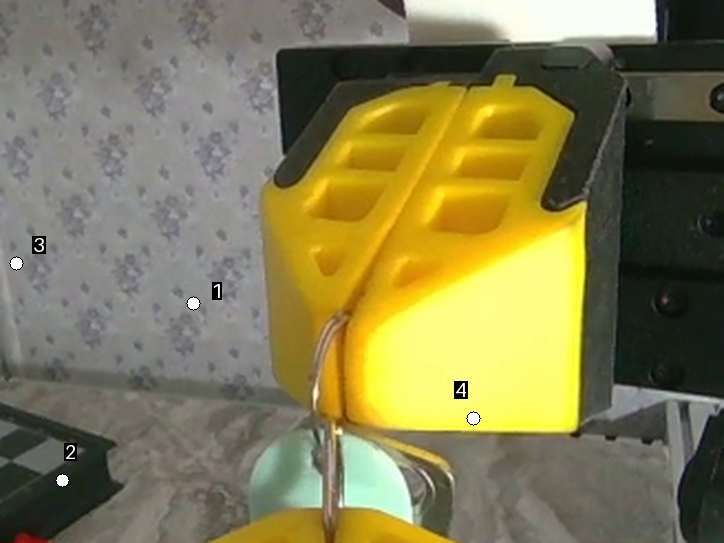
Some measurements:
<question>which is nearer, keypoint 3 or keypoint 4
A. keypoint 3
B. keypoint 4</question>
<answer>B. keypoint 4</answer>
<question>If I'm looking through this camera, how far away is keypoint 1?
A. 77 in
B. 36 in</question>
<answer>B. 36 in</answer>
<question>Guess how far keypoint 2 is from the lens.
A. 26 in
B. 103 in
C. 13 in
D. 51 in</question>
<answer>A. 26 in</answer>
